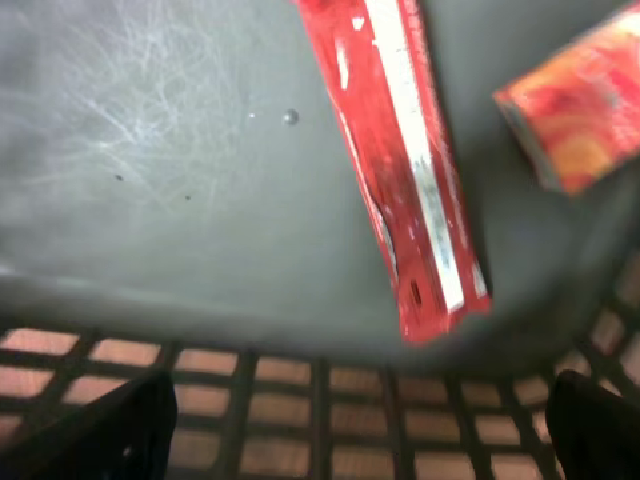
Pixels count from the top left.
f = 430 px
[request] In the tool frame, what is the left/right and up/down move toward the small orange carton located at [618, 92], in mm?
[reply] right 106 millimeters, up 49 millimeters
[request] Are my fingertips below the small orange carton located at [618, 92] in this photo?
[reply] yes
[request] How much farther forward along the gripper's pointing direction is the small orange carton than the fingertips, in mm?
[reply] around 113 millimeters
